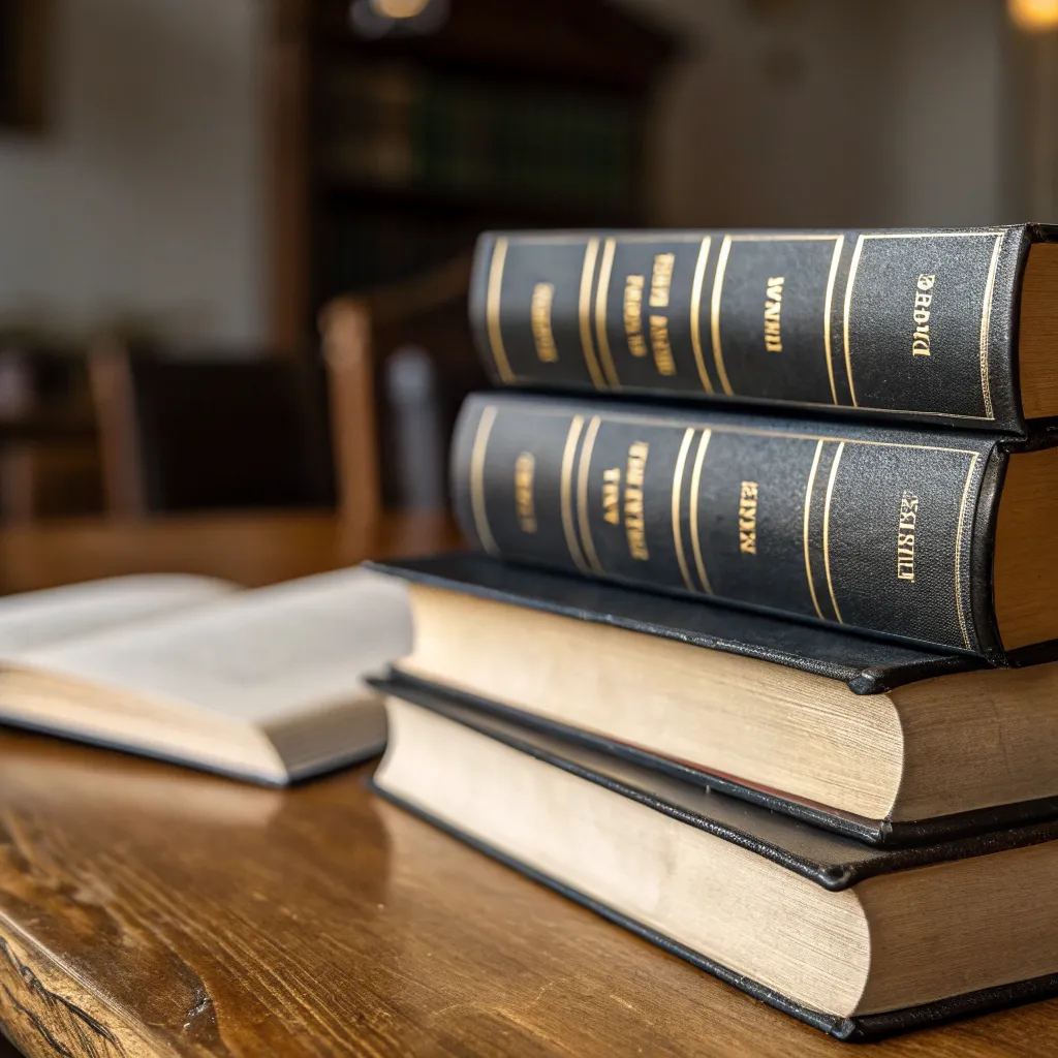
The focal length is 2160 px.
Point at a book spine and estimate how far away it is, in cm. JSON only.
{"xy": [763, 319], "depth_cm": 77.6}
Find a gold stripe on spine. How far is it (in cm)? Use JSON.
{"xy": [960, 555], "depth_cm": 70.8}
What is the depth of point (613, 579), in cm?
85.5
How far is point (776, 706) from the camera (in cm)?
74.7
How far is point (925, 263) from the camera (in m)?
0.72
